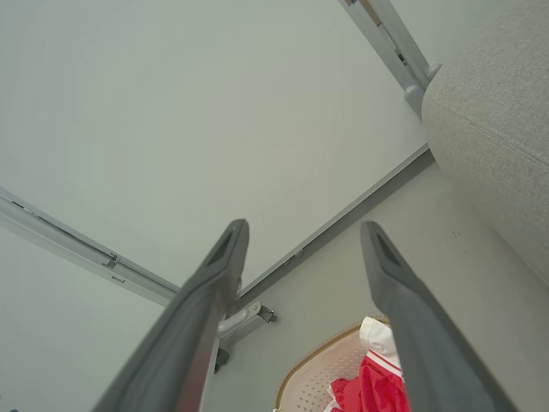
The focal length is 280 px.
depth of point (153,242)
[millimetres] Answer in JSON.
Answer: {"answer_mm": 930}
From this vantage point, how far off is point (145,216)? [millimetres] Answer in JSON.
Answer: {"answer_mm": 874}
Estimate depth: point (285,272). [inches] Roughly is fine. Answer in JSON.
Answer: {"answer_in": 41}
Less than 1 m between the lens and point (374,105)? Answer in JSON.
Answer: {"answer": true}
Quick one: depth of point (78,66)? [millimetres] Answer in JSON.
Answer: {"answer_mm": 652}
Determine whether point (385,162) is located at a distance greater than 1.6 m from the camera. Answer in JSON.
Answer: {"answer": false}
